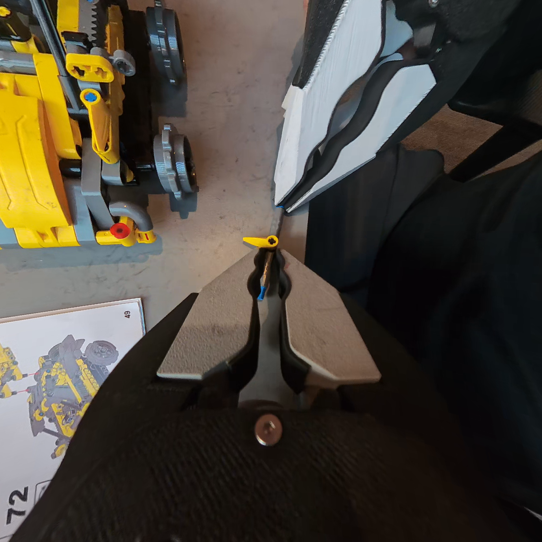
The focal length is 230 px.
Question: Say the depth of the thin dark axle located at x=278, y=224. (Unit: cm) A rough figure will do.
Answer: 16 cm

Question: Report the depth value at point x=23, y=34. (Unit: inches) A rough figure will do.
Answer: 4 in

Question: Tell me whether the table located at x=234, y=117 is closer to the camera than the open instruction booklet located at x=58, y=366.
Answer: No

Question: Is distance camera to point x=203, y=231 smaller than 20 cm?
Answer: Yes

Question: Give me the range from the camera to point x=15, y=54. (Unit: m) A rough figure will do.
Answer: 0.09 m

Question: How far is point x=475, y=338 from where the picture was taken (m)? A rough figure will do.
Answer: 0.17 m

